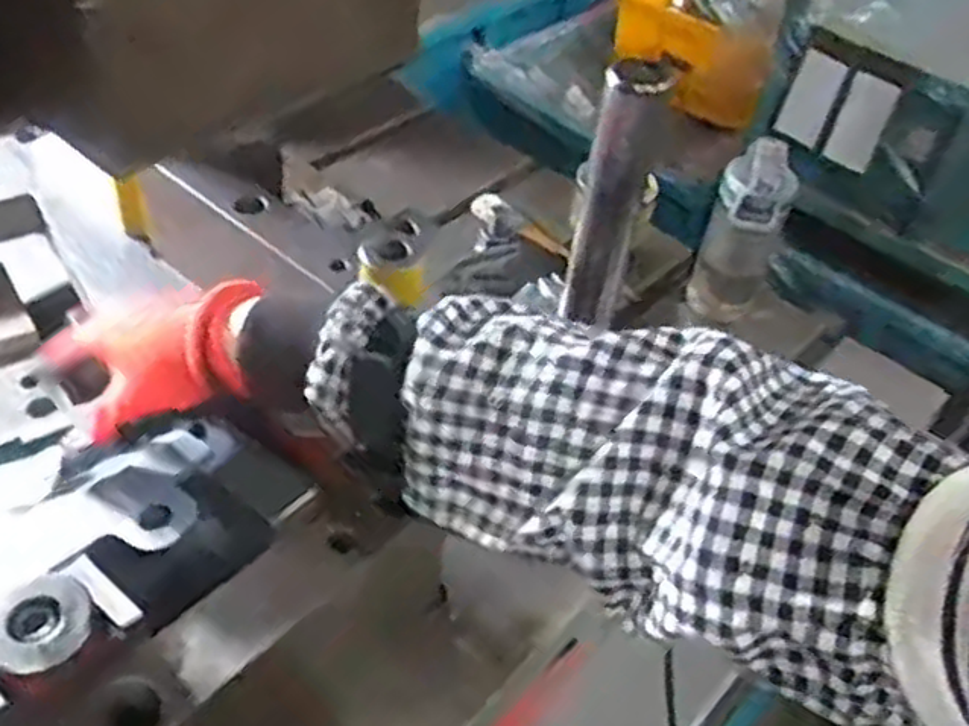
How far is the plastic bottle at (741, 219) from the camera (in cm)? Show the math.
Edge pixels: (777, 138), (707, 320)
Real span ≈ 19.7 cm
Apparent span = √((777 − 707)² + (320 − 138)²) = 195 px
Focal length ≈ 940 px
Distance = focal length × real span ÷ apparent span = 940 × 19.7 ÷ 195 = 95.0 cm
